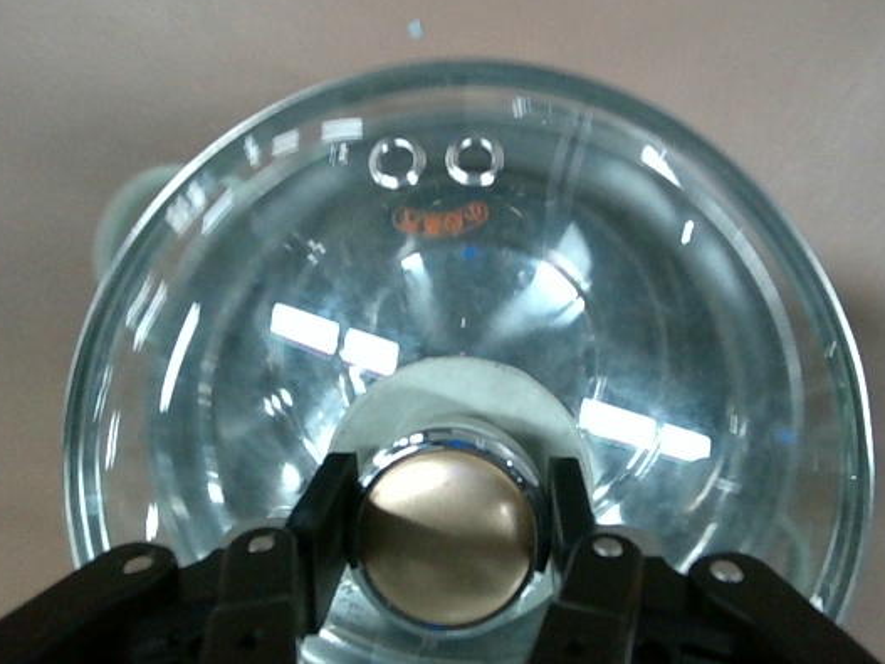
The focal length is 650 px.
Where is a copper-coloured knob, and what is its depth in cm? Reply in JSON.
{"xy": [449, 533], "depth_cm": 13.4}
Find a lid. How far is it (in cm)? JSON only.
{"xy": [504, 278], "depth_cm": 18.6}
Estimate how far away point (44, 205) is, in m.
0.346
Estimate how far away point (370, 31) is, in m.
0.333
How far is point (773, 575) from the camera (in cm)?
10.8
